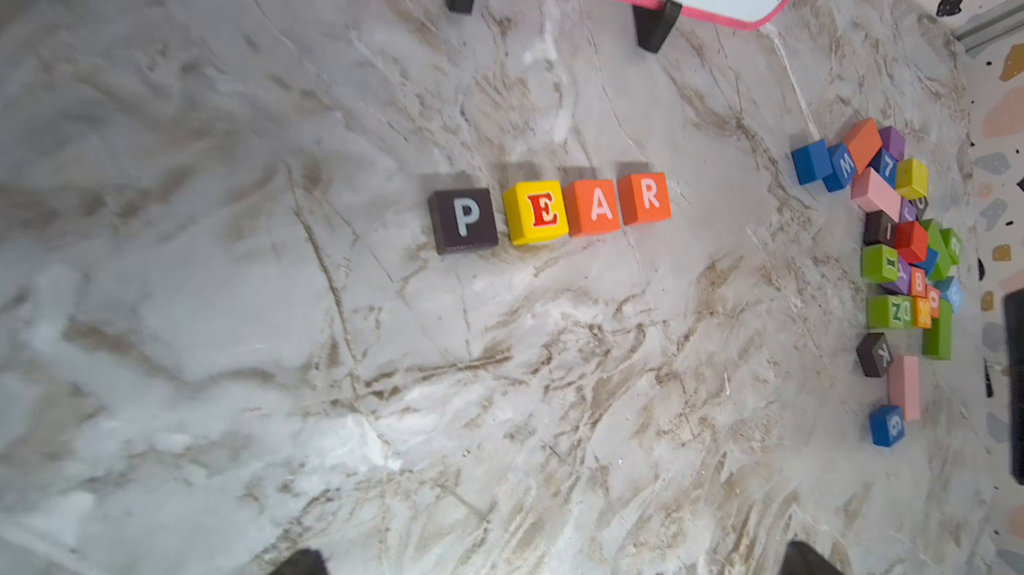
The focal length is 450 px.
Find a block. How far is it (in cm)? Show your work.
Pixel: (464, 227)
Endpoints: (432, 223), (493, 215)
Span in pixels = √((493 − 432)² + (223 − 215)²) = 62 px
True span ≈ 3.1 cm
Distance from the camera = focal length × true span / span in pixels = 450 × 3.1 / 62 = 22.5 cm
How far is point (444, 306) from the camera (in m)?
0.238
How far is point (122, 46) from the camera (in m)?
0.179
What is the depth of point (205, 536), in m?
0.185
